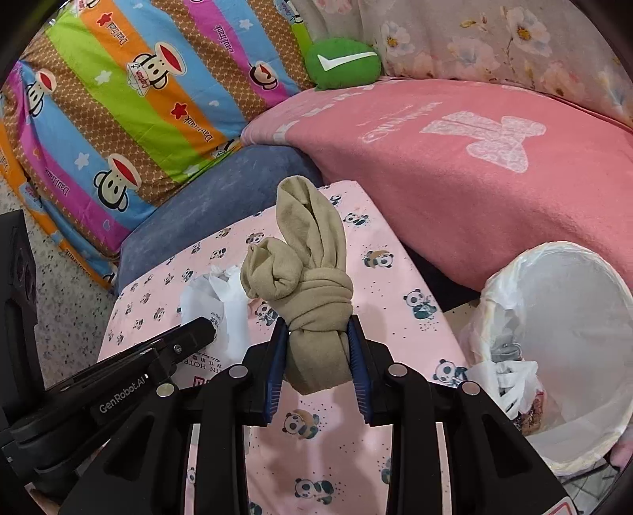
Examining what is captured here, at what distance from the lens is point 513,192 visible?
0.765 feet

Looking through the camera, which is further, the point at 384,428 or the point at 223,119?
the point at 223,119

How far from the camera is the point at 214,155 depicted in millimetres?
882

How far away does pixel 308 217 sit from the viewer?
0.119 m

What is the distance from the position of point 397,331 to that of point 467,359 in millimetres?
74

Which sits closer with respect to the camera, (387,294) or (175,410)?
(175,410)

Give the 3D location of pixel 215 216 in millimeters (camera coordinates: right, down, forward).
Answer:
(-280, -136, 617)

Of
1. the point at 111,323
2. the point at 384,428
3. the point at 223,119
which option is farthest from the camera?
the point at 223,119

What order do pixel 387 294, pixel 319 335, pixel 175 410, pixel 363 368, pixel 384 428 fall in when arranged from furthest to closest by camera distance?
pixel 387 294 → pixel 384 428 → pixel 319 335 → pixel 363 368 → pixel 175 410

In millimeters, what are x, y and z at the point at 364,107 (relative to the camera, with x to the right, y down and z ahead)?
(132, -448, 577)

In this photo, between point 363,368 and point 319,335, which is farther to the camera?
point 319,335

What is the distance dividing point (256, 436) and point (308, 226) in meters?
0.204

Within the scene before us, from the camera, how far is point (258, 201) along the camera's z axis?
671 mm

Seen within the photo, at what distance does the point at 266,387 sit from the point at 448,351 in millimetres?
180

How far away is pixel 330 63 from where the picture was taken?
2.711 feet

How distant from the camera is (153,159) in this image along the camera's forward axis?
0.702 m

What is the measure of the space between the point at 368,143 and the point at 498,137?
0.826 ft

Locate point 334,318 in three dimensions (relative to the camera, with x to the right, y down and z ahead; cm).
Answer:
(0.7, 2.2, 10.4)

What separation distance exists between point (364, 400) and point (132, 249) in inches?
33.32

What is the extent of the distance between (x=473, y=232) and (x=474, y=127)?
214 mm

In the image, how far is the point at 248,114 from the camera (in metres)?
0.862

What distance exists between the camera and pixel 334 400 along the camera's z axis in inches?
7.68

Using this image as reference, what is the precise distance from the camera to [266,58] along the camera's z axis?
2.454 feet
